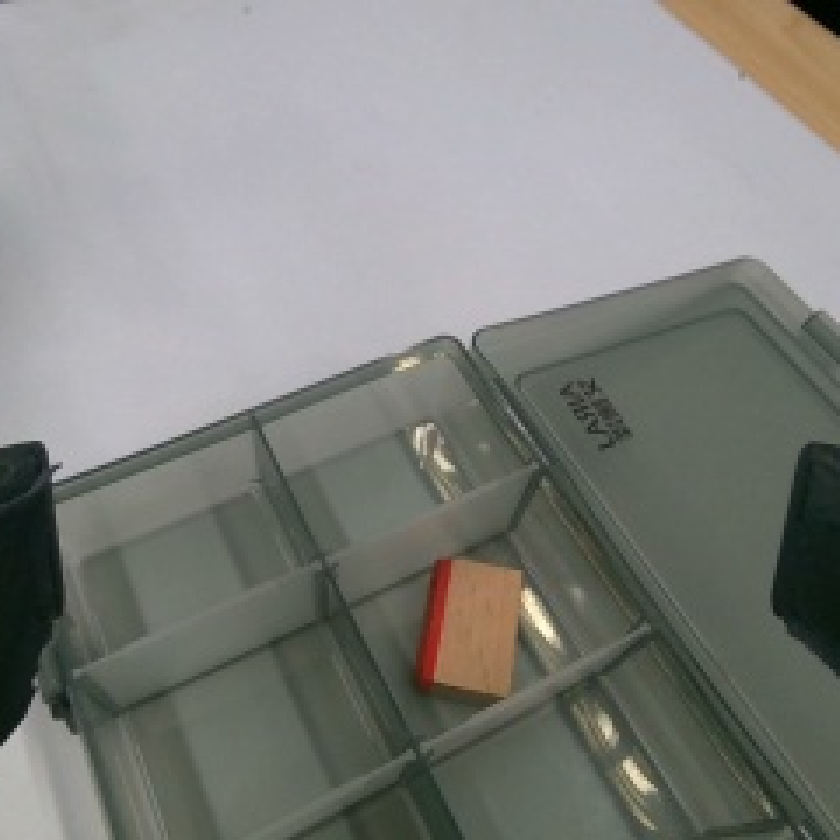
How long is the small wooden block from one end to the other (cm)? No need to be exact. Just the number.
4
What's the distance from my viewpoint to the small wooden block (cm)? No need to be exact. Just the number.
21
